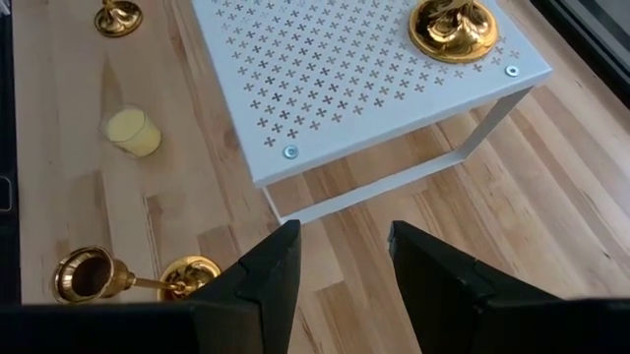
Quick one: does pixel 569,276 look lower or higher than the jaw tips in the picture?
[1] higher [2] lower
2

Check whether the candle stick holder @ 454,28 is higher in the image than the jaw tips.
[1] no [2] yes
2

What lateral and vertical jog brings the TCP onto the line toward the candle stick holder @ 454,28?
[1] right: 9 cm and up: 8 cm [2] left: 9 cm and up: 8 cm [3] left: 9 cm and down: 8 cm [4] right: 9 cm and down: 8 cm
1

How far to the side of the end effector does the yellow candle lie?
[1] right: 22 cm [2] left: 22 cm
2

